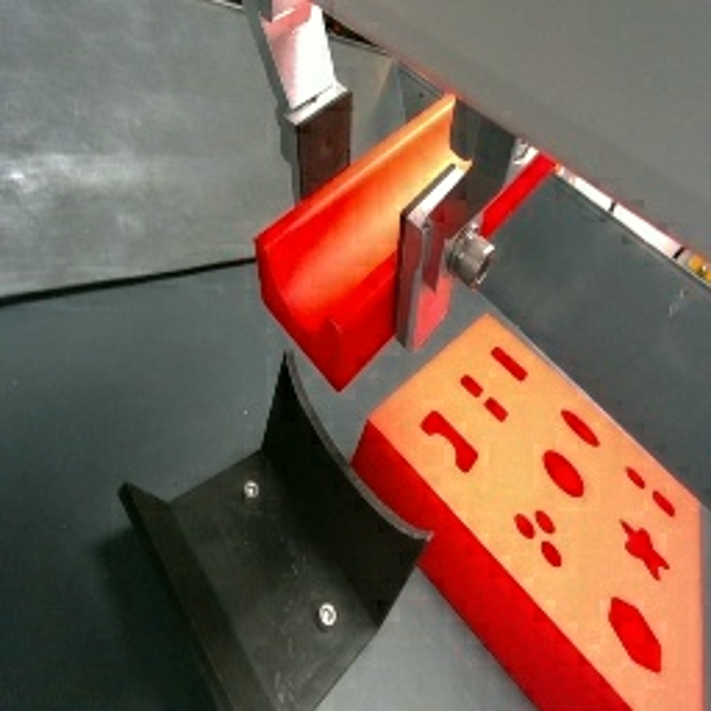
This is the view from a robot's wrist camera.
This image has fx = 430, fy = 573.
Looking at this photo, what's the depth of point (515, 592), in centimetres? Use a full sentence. The camera's distance to point (515, 592) comes out to 26.0 cm.
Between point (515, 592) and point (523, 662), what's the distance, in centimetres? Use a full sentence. The real-world distance between point (515, 592) and point (523, 662) is approximately 3.7 cm.
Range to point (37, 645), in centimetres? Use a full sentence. Point (37, 645) lies at roughly 20.1 cm from the camera.
